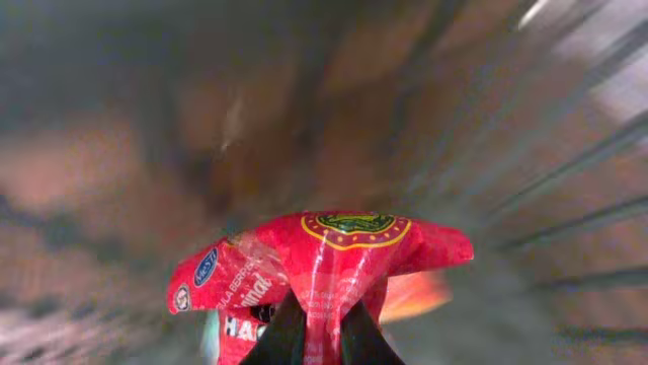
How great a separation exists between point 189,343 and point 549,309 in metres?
0.29

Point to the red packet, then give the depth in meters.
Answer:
(326,251), 0.085 meters

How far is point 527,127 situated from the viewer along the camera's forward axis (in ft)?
1.15

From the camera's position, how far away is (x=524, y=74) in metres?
0.38

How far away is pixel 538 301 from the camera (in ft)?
0.91

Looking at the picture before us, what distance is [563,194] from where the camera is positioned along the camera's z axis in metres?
0.32

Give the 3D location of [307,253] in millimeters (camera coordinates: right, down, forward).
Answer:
(-5, 19, 86)

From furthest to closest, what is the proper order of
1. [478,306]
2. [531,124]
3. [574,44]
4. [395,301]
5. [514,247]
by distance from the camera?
[574,44] > [531,124] > [514,247] > [478,306] > [395,301]

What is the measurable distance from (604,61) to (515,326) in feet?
1.08

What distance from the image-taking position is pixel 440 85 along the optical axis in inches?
13.71

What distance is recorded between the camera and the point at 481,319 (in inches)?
10.26

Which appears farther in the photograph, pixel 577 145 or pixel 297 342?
pixel 577 145

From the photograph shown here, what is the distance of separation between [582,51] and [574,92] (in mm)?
56

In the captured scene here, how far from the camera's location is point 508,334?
10.24 inches

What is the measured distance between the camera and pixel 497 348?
0.835 ft

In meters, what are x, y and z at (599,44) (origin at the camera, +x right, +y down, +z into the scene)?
(0.315, -0.159, 0.373)

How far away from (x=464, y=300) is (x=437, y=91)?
0.684 feet
